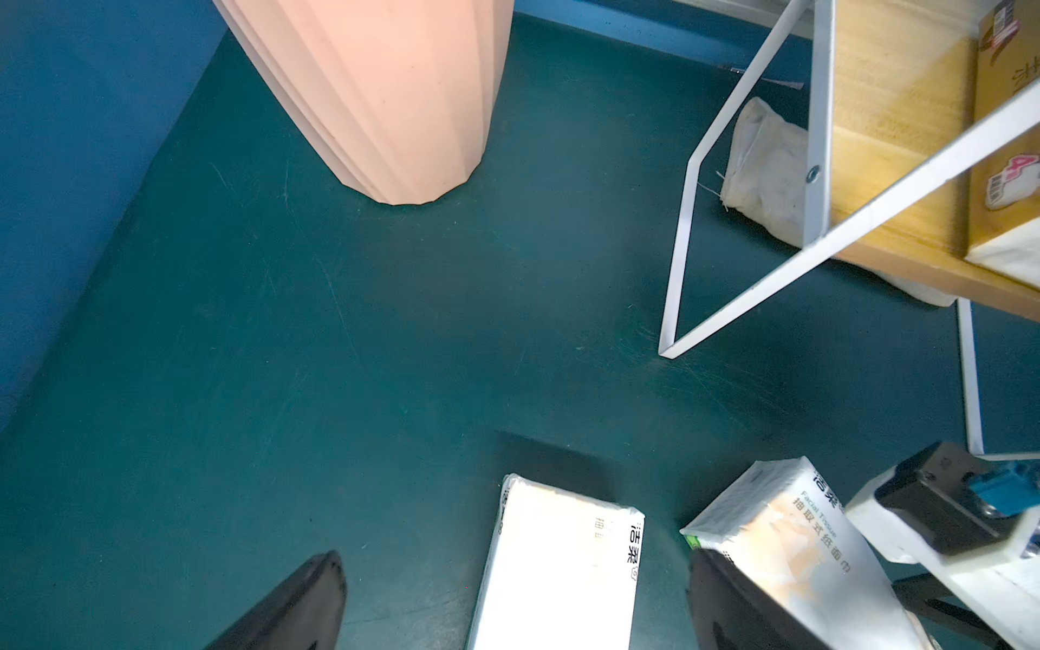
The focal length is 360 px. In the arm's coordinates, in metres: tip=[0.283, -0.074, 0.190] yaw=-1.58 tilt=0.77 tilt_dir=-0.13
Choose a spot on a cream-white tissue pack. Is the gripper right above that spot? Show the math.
Cream-white tissue pack: at (561, 572)
Where the gripper would land: (489, 490)
Error right in the image ~ 0.040 m
Error up in the image ~ -0.040 m
Image right, in the arm's axes = (cos(yaw), sin(yaw)) = (cos(-1.58), sin(-1.58)) = (-0.009, -1.000)
Image up, in the arm's axes = (-sin(yaw), cos(yaw)) = (1.000, -0.009)
Move = error right * image right + error up * image up = 0.040 * (-0.009, -1.000) + (-0.040) * (1.000, -0.009) = (-0.040, -0.040) m
Goal = tip + move = (0.283, -0.074) + (-0.040, -0.040) = (0.243, -0.114) m
Distance to move = sqrt((-0.040)**2 + (-0.040)**2) = 0.057 m
Lined up (within 0.02 m)? 0.057 >= 0.02, so no
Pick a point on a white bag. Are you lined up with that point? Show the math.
White bag: at (764, 186)
Where the gripper would land: (489, 490)
Error right in the image ~ 0.250 m
Error up in the image ~ 0.244 m
Image right, in the arm's axes = (cos(yaw), sin(yaw)) = (cos(-1.58), sin(-1.58)) = (-0.009, -1.000)
Image up, in the arm's axes = (-sin(yaw), cos(yaw)) = (1.000, -0.009)
Move = error right * image right + error up * image up = 0.250 * (-0.009, -1.000) + 0.244 * (1.000, -0.009) = (0.242, -0.252) m
Goal = tip + move = (0.283, -0.074) + (0.242, -0.252) = (0.525, -0.326) m
Distance to move = sqrt(0.242**2 + (-0.252)**2) = 0.349 m
Lined up (within 0.02 m)? 0.349 >= 0.02, so no
